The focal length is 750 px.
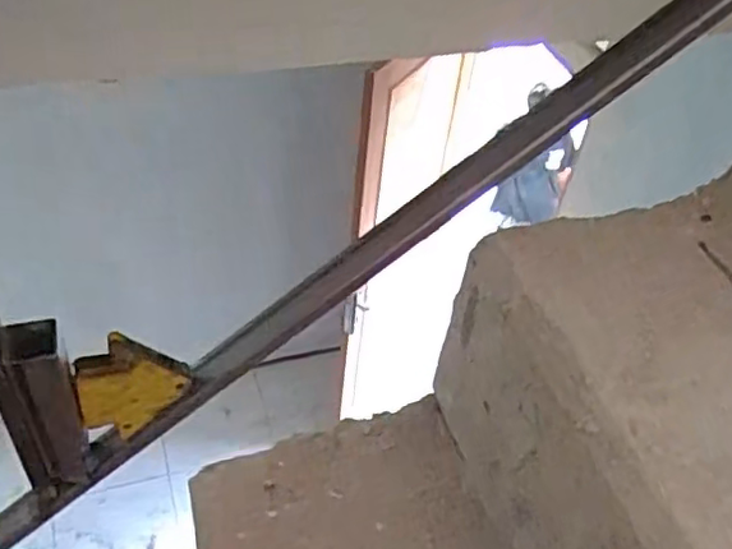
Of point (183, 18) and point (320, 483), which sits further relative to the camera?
point (320, 483)

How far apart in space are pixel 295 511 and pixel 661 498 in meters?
0.326

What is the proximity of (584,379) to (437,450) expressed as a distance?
0.229 m

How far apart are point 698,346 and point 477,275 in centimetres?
17.1

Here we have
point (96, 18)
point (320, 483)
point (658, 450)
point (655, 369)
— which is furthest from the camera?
point (320, 483)

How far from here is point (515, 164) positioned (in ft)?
1.755

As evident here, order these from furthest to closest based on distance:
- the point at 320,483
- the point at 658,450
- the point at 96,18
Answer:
the point at 320,483 → the point at 96,18 → the point at 658,450

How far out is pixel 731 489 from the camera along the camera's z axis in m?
0.440

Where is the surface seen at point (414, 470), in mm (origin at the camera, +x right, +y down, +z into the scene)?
(44, 176, 676)

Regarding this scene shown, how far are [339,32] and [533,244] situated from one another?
24.9 centimetres

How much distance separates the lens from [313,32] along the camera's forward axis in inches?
24.91

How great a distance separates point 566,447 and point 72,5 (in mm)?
463

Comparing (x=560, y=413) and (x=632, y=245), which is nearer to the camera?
(x=560, y=413)

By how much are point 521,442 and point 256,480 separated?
239mm

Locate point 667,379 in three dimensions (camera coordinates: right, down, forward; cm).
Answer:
(20.3, 7.1, 50.0)

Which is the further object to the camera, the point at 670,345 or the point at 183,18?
the point at 183,18

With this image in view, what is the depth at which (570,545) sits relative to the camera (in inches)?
20.69

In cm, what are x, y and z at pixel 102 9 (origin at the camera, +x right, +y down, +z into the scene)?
(-18.8, -18.9, 54.4)

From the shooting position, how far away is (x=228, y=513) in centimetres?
63.8

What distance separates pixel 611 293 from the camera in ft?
1.804

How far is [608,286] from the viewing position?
0.554 m

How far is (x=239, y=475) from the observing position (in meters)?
0.672

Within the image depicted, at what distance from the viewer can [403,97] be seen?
2584 millimetres
